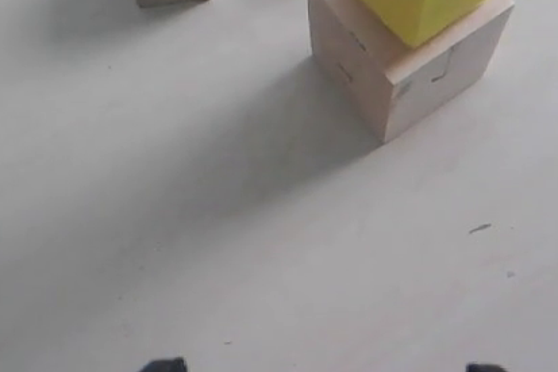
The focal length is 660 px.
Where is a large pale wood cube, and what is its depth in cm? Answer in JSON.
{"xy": [415, 68], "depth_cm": 33.9}
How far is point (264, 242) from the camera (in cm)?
40.3
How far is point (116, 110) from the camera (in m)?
0.43
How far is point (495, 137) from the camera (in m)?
0.42
